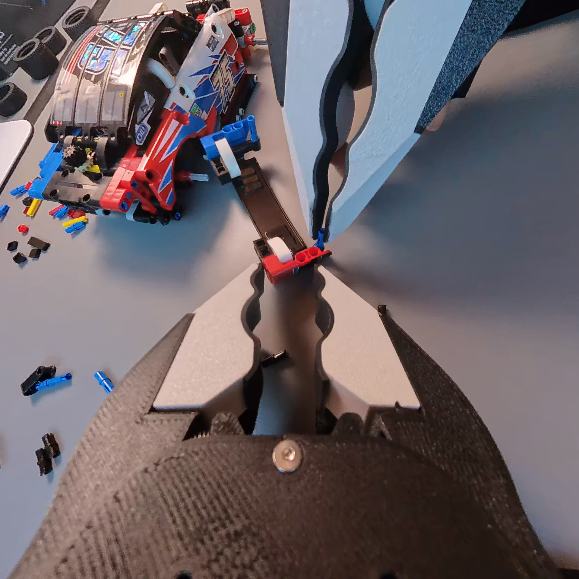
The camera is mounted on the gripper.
Tell me how far it is between pixel (429, 163) and pixel (391, 389). I need it in cm. Answer: 16.2
Compare pixel (560, 452) with pixel (142, 134): which one is closer to the camera? Answer: pixel (560, 452)
Give me the depth of pixel (132, 326). I need it in cm. Answer: 17.6
Tell me how far into the scene pixel (346, 400) sits, measured from the camera. I need it in cm. Answer: 6.7
